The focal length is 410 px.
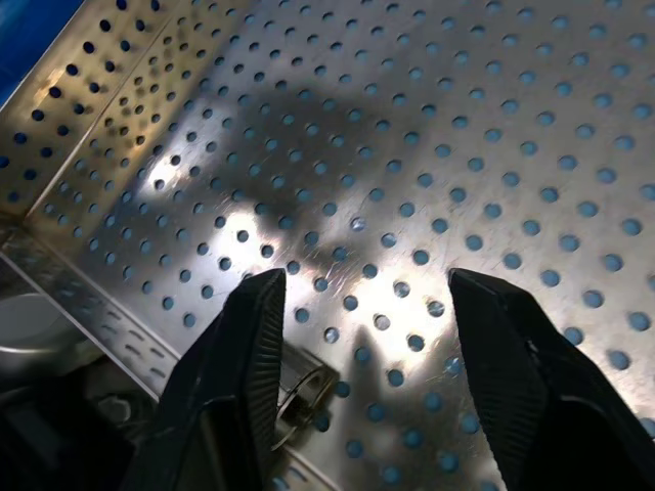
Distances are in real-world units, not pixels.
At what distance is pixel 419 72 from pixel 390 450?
0.179m

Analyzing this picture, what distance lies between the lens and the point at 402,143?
0.648 feet

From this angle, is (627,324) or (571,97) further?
(571,97)

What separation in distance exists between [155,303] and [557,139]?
8.22 inches

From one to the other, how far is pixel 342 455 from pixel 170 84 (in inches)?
8.99

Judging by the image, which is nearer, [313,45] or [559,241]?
[559,241]

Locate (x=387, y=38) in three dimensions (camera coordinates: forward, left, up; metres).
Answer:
(0.218, -0.035, 0.113)

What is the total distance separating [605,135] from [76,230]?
0.279 metres

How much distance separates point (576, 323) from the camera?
156mm

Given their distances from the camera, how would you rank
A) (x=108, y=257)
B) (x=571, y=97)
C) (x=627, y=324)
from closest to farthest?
(x=627, y=324), (x=571, y=97), (x=108, y=257)

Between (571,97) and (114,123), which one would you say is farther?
(114,123)

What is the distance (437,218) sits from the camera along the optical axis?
182 millimetres

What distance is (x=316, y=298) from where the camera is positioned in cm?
18.6

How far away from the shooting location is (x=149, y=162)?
23.8cm

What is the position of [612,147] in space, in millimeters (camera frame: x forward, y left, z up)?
(171, -123, 42)

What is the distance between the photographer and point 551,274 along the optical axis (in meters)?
0.163

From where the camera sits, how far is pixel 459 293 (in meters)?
0.097

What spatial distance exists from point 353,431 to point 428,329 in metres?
0.051

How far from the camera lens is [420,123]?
7.80 inches

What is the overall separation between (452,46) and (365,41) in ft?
0.153

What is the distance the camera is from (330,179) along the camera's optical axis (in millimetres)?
203

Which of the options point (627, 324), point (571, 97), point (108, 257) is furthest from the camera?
point (108, 257)

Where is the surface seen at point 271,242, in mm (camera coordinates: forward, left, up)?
(201, 25, 2)
